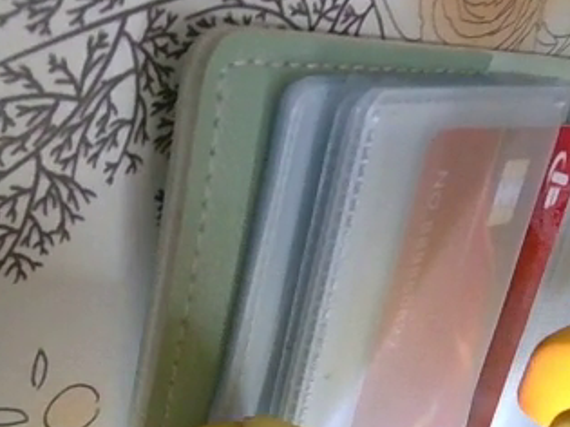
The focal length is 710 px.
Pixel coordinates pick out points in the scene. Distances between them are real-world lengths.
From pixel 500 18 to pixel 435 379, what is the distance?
60mm

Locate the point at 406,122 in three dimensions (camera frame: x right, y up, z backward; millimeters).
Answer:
(15, 11, -88)

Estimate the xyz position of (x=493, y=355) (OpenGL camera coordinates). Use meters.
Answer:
(0.039, -0.027, -0.137)

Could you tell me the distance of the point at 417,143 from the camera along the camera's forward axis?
0.302 feet

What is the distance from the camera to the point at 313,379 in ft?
0.315

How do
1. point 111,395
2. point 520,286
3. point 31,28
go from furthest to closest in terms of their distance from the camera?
point 520,286, point 111,395, point 31,28

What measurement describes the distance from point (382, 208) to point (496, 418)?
0.268 feet

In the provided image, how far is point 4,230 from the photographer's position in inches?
2.72

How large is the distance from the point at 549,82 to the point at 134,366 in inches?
3.30

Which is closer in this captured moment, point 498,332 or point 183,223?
point 183,223

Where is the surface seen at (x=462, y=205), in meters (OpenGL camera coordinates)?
(0.026, 0.001, -0.107)

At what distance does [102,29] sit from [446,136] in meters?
0.049

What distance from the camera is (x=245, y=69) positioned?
0.249ft

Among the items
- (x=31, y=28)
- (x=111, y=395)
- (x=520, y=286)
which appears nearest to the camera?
(x=31, y=28)

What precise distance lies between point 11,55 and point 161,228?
1.06 inches

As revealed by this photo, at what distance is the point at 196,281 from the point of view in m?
0.082

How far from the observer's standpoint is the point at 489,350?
0.135 meters

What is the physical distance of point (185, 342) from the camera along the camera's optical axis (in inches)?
3.33

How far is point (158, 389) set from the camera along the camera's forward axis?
0.086 metres

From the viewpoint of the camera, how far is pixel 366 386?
0.107 metres

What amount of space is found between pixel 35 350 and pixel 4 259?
0.012 m

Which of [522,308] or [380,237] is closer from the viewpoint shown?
[380,237]

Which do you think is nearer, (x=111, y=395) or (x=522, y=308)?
(x=111, y=395)
